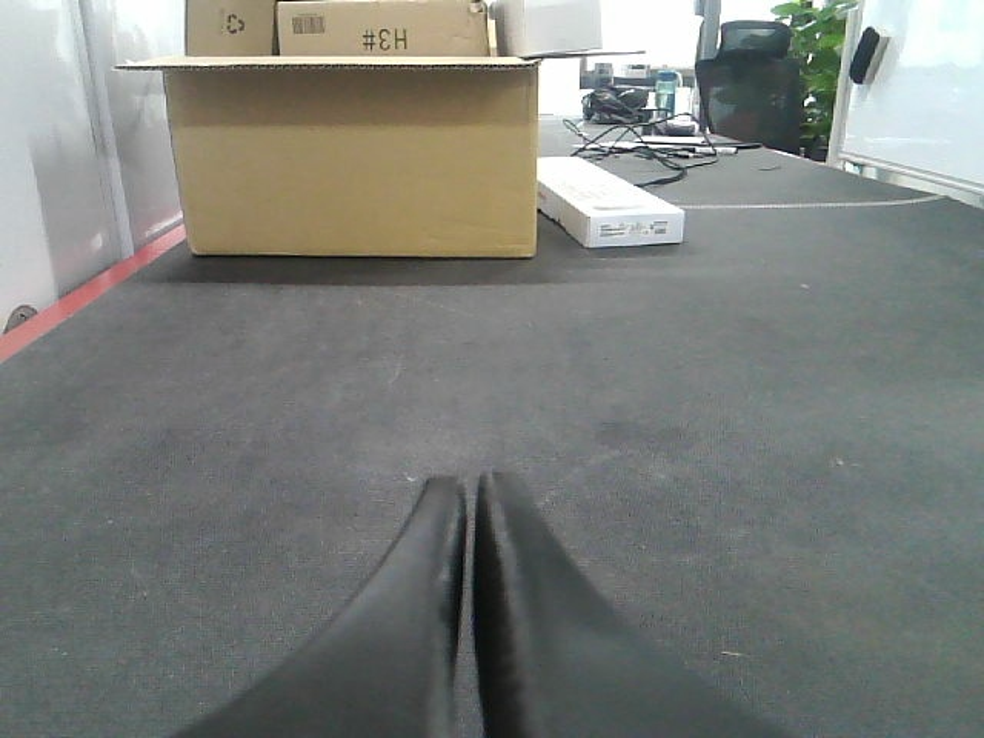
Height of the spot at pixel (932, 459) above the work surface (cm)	0.0
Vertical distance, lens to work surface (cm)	24.9
